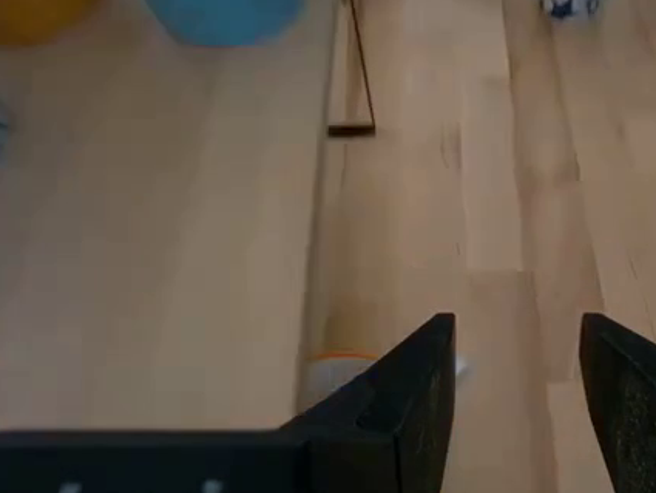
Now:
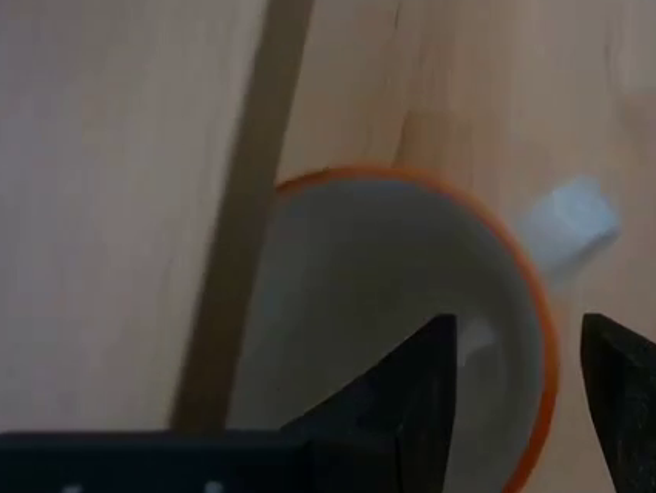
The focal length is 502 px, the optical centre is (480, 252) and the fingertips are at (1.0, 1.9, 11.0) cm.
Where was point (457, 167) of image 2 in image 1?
[368, 337]
